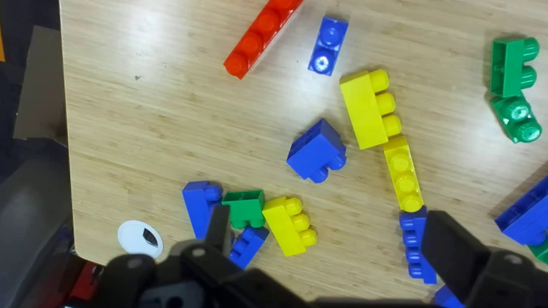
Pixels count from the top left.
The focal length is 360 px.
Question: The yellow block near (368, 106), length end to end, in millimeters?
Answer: 98 mm.

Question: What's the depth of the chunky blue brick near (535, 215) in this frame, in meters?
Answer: 0.481 m.

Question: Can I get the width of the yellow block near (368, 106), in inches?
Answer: 2.3 in.

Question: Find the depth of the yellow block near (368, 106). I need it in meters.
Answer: 0.460 m.

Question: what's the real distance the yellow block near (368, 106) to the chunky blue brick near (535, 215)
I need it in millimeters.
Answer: 272 mm.

